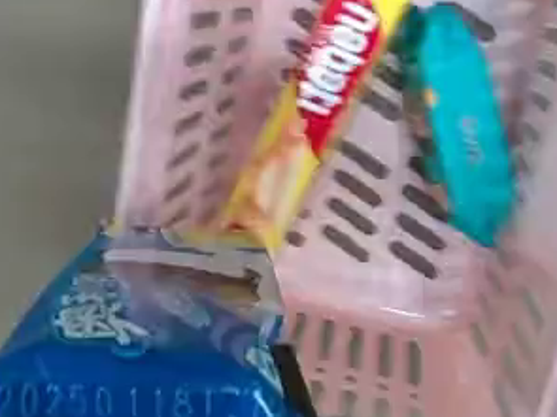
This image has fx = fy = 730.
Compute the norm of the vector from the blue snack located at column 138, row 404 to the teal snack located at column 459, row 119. 12.0 inches.
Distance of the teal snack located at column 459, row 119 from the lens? 15.0 inches.
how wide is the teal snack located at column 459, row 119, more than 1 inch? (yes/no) Yes.
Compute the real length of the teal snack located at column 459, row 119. 5.2 inches.
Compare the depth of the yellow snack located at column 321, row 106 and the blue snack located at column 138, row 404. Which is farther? The yellow snack.
